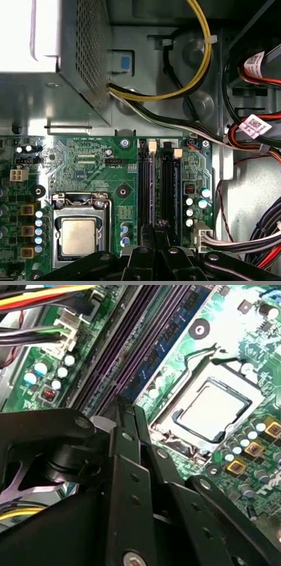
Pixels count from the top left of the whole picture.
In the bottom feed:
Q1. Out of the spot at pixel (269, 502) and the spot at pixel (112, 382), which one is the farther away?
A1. spot at pixel (269, 502)

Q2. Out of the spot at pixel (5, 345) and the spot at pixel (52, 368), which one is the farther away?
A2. spot at pixel (52, 368)

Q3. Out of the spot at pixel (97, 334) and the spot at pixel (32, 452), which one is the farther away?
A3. spot at pixel (97, 334)

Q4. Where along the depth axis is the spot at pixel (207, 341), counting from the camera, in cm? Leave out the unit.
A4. 18.9

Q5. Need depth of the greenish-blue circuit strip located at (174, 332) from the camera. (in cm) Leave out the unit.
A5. 18.4

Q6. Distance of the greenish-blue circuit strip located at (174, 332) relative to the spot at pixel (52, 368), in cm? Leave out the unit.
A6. 7.6

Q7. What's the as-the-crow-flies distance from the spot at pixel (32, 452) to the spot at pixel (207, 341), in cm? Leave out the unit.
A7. 13.1

